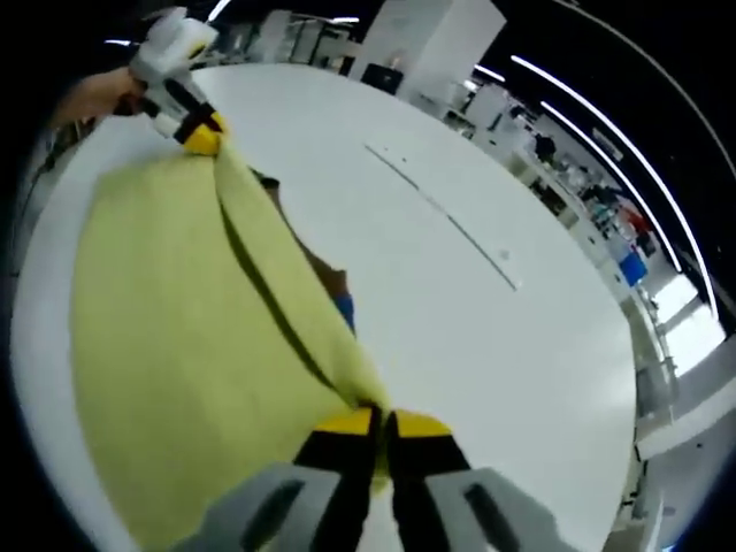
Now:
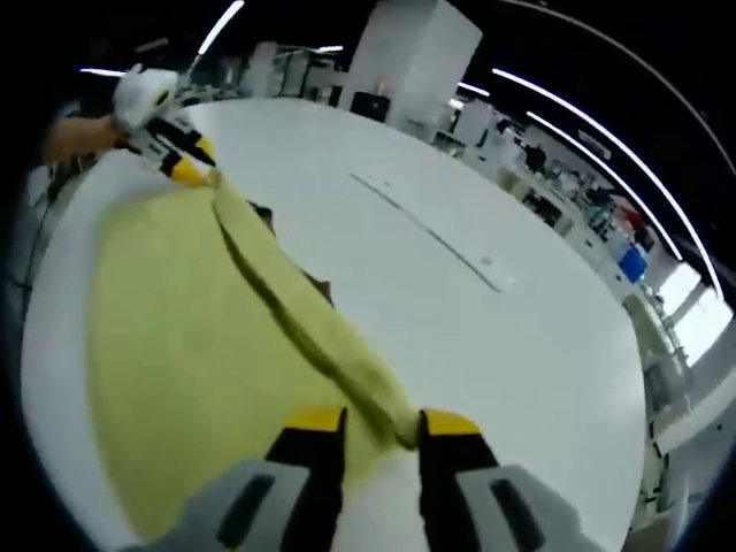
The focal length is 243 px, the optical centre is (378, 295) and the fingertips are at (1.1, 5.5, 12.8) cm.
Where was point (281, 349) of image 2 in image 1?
[278, 349]
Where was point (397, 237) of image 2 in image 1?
[415, 220]
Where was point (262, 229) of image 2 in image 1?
[267, 203]
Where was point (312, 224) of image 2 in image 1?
[322, 199]
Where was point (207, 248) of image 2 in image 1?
[203, 225]
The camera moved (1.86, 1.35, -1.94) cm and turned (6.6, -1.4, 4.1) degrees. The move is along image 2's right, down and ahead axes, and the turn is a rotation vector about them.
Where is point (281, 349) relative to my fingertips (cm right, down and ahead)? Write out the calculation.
Same point in image 1: (278, 349)
Lens distortion: small
Corrected for the turn = (278, 349) rotated by (-6.6, 1.4, -4.1) degrees = (287, 386)
Disparity in y = 386 - 349 = 37 px
Pixels from centre = 386 - 295 = 91 px
Depth = (focal length * move down - pixels from centre * move ahead) / disparity = (243 * 1.35 - 91 * (-1.94)) / 37 = (328.05 - (-176.54)) / 37 = 504.59 / 37 = 13.6 cm
Right of the camera ~ -5.9 cm
Down from the camera ~ 3.2 cm
From the fingertips = (right, down, depth) - fingertips = (-5.9, 3.2, 13.6) - (1.1, 5.5, 12.8) = (-7.0, -2.3, 0.8) cm
Between the fingers? no
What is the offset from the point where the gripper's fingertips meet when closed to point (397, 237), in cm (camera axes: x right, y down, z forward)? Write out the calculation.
Same point in image 1: (415, 220)
Lens distortion: small
Corrected for the turn = (415, 220) rotated by (-6.6, 1.4, -4.1) degrees = (416, 247)
Disparity in x = 416 - 397 = 19 px
Pixels from centre = 416 - 378 = 38 px
Depth = (focal length * move right - pixels from centre * move ahead) / disparity = (243 * 1.86 - 38 * (-1.94)) / 19 = (451.98 - (-73.72)) / 19 = 525.7 / 19 = 27.7 cm
Right of the camera ~ 2.2 cm
Down from the camera ~ -6.8 cm
From the fingertips = (right, down, depth) - fingertips = (2.2, -6.8, 27.7) - (1.1, 5.5, 12.8) = (1.1, -12.3, 14.9) cm
Between the fingers? no
